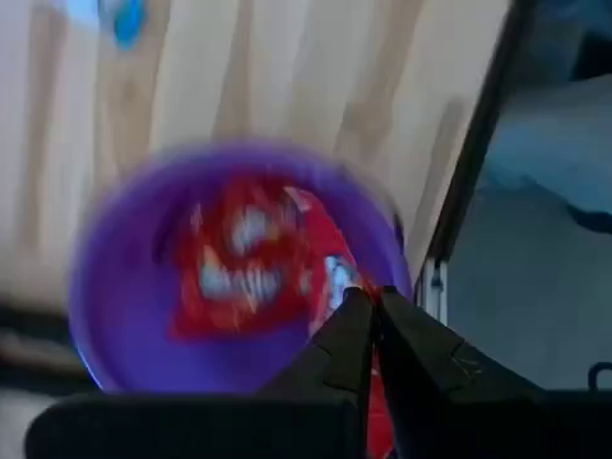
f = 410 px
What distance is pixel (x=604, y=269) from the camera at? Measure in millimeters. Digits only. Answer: 1022
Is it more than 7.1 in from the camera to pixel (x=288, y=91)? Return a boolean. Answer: True
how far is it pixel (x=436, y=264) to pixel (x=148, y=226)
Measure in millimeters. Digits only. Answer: 225
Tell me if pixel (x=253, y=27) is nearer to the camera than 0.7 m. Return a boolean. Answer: True
